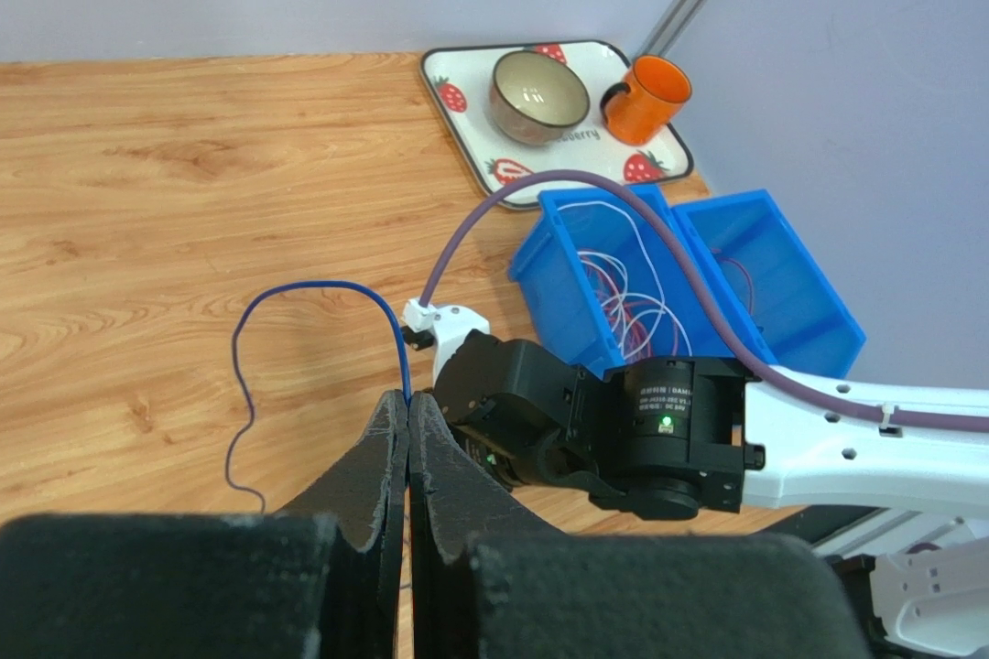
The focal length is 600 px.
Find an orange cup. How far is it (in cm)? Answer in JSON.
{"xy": [642, 102], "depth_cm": 77.2}
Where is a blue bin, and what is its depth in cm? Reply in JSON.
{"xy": [809, 328], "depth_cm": 67.7}
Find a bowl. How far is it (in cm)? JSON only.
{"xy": [539, 99], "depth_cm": 77.5}
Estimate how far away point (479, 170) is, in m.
0.722
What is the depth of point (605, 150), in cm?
81.6
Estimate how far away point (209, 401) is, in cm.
52.7
